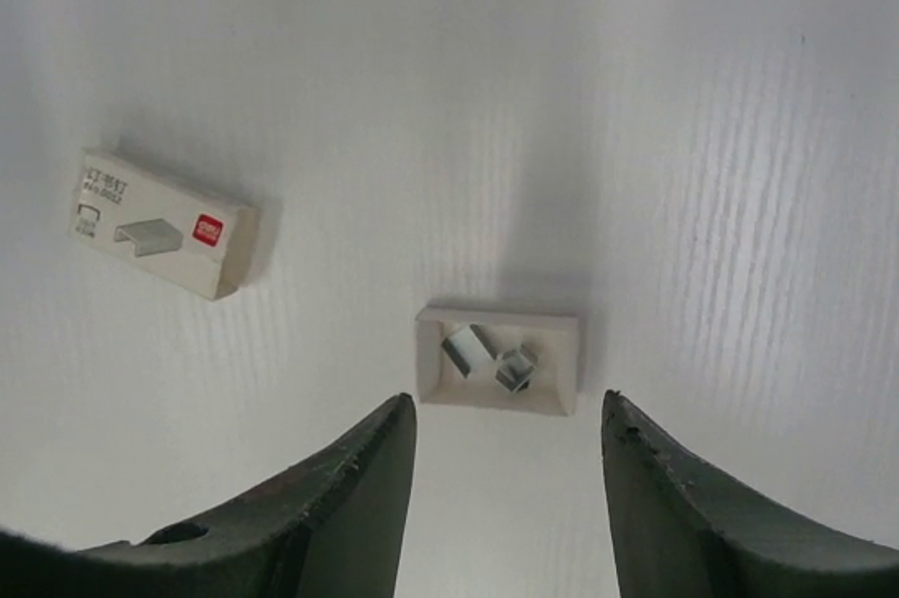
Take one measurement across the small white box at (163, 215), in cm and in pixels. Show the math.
Physical size ≈ 3.2 cm
Endpoints: (143, 268), (178, 179)
Size in pixels = √((178 − 143)² + (268 − 179)²) = 96 px
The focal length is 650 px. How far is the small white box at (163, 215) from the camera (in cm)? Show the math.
Distance = focal length × physical size / size in pixels = 650 × 3.2 / 96 = 21.7 cm
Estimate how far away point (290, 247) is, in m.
0.22
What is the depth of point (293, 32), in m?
0.20
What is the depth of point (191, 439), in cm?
24.8
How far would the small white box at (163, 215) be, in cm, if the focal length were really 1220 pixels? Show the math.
Distance = focal length × physical size / size in pixels = 1220 × 3.2 / 96 = 40.7 cm
